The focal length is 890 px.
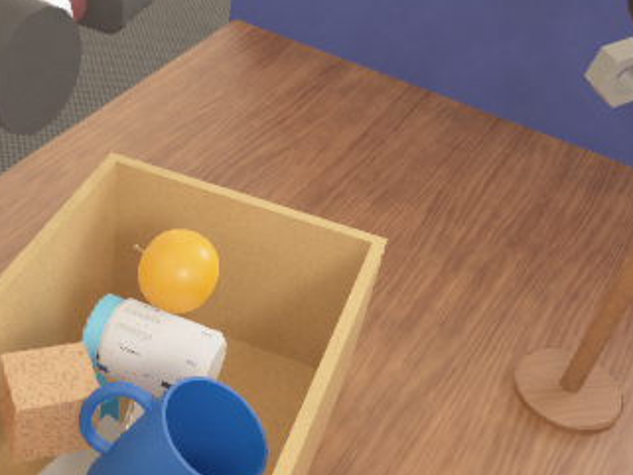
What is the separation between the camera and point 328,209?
3.537 feet

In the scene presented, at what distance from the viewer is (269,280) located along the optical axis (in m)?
0.822

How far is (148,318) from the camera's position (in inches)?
27.32

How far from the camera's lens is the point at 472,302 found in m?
0.991

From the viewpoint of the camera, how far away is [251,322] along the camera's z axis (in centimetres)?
85.8

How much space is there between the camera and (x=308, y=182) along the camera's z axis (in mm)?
1115

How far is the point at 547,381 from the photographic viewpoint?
0.896 m

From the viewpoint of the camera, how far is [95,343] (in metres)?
0.688
